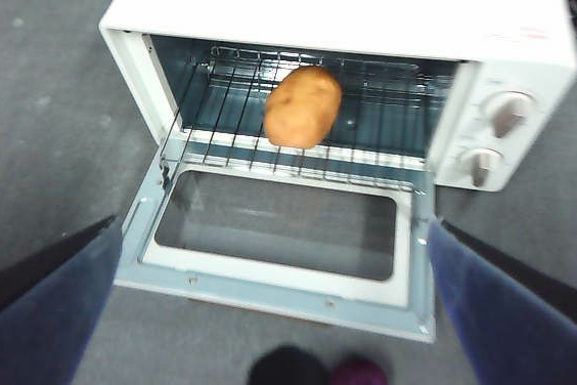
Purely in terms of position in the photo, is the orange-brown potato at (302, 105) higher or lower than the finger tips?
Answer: The orange-brown potato at (302, 105) is higher in the photo.
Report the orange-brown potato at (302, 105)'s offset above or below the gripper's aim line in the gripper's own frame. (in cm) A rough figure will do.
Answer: Move 5 centimetres down.
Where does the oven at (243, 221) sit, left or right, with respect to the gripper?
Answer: Left, no doubt.
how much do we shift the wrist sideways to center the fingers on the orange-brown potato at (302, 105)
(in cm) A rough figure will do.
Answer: Something like 2 centimetres to the right.
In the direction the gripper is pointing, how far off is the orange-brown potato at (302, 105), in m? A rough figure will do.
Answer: About 0.27 metres, forward only.
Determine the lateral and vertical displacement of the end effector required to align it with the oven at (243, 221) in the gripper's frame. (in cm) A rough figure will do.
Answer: You'd move 4 centimetres to the left and 18 centimetres down.
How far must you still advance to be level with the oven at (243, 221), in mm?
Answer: That'd be 300 millimetres.
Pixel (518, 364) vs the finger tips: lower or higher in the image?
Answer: In the image, pixel (518, 364) appears lower than the finger tips.
